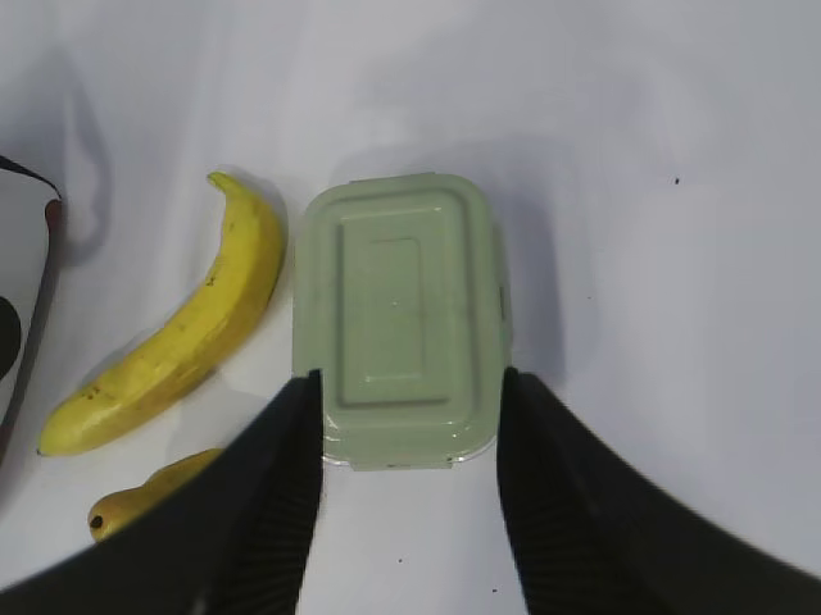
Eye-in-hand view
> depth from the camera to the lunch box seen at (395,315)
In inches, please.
It's 12.0 in away.
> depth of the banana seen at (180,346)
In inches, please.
It's 13.6 in away.
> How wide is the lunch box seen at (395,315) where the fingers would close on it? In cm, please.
roughly 10.7 cm
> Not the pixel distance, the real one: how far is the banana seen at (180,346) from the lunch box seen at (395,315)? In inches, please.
Approximately 5.0 in.
